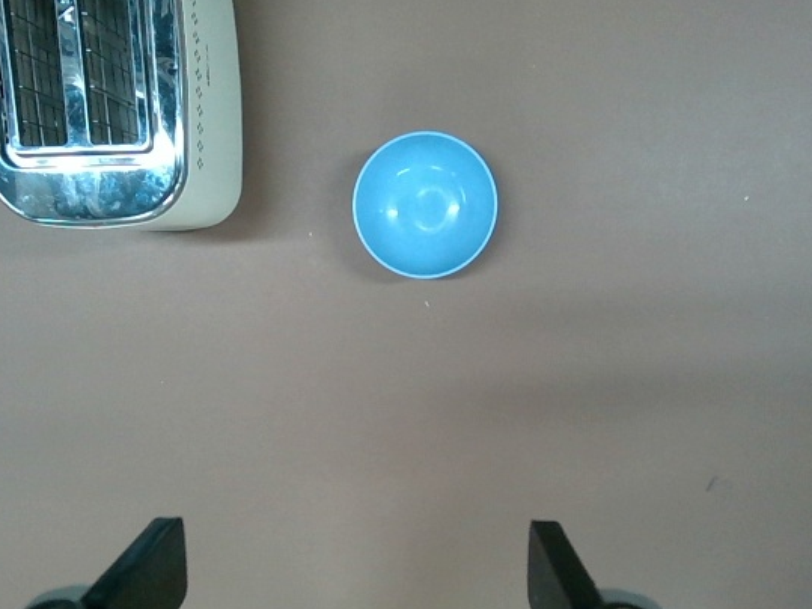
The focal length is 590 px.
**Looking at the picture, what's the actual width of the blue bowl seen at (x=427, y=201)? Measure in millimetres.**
137mm

